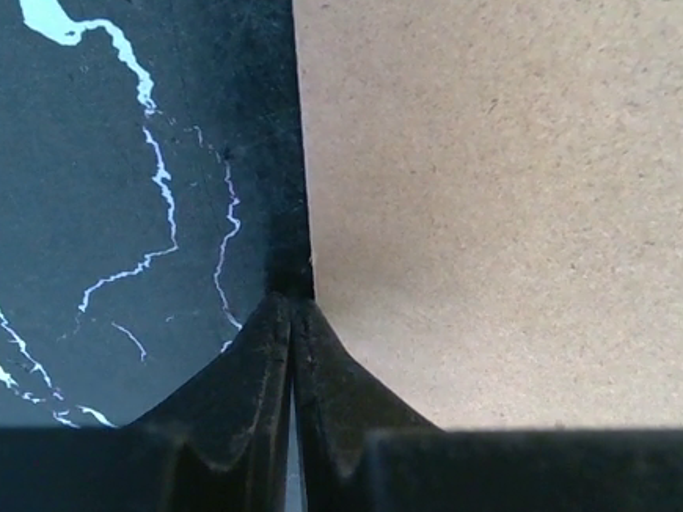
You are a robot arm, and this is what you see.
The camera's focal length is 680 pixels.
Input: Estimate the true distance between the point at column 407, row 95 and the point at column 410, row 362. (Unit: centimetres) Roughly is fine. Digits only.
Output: 7
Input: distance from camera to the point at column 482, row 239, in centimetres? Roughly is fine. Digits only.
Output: 13
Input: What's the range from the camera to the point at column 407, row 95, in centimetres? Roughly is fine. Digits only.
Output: 11
